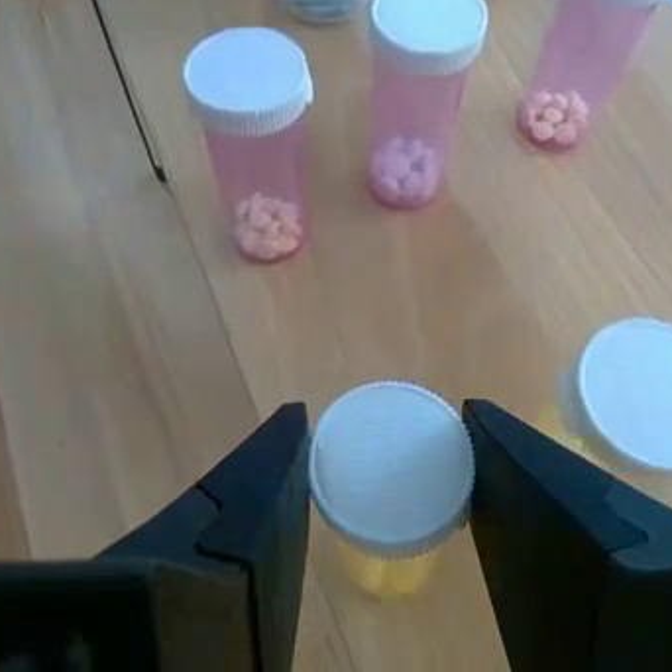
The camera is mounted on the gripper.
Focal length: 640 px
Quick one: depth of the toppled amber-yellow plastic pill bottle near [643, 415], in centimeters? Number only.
10.2

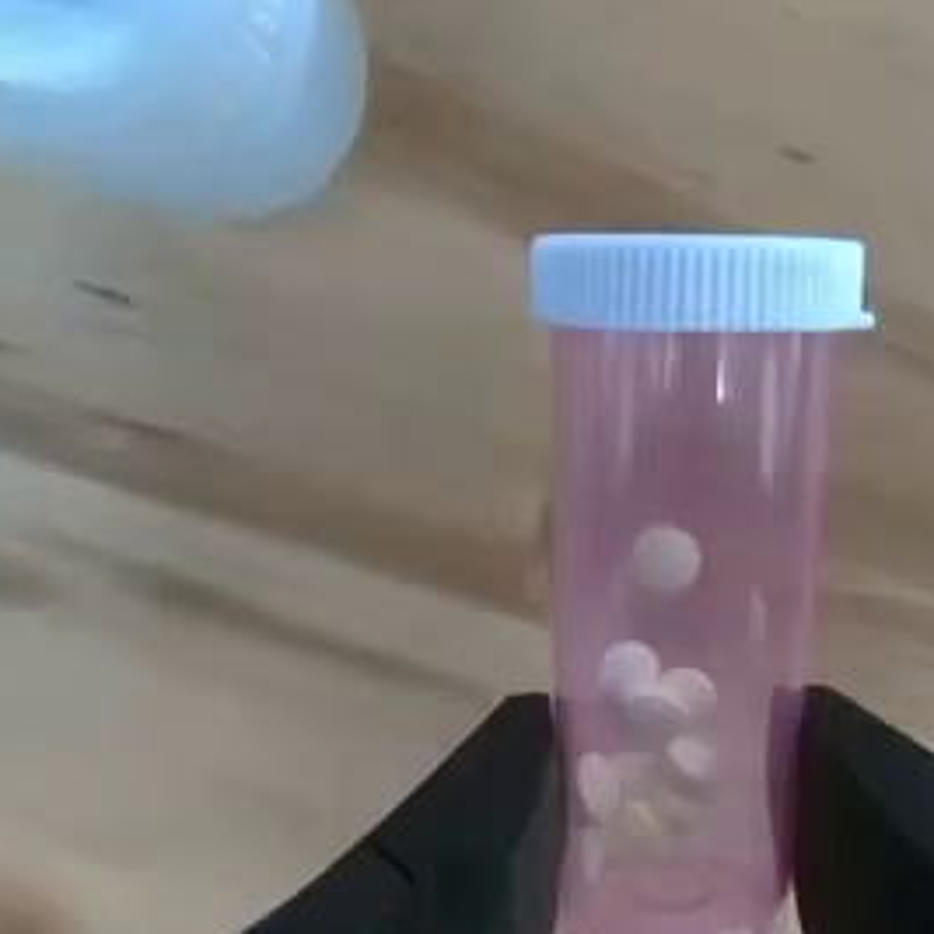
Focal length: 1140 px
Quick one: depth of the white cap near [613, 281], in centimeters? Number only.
8.3

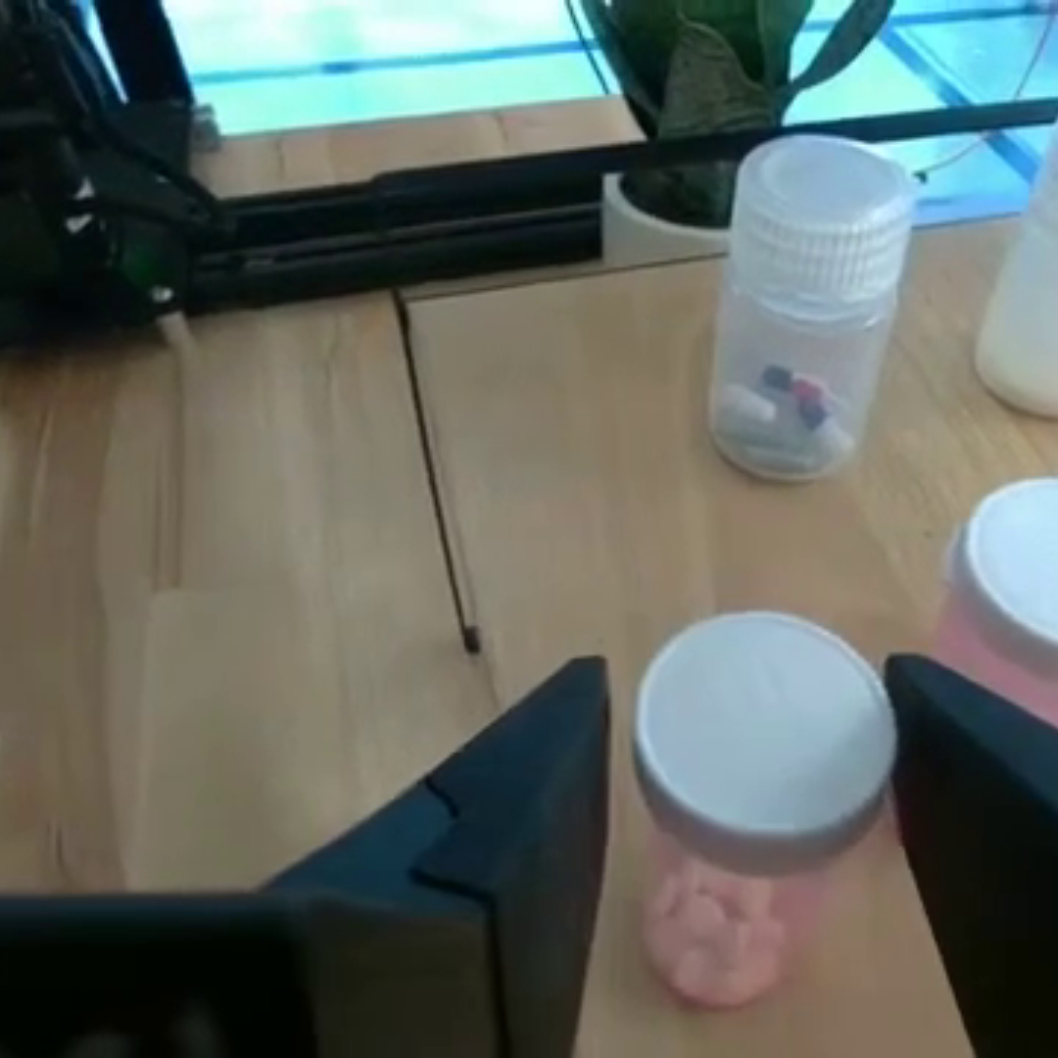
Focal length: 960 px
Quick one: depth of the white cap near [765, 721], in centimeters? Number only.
9.4

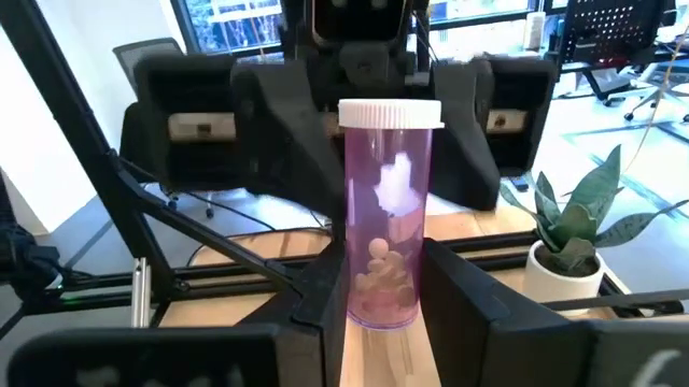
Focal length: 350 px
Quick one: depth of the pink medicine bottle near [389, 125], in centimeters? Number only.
8.1

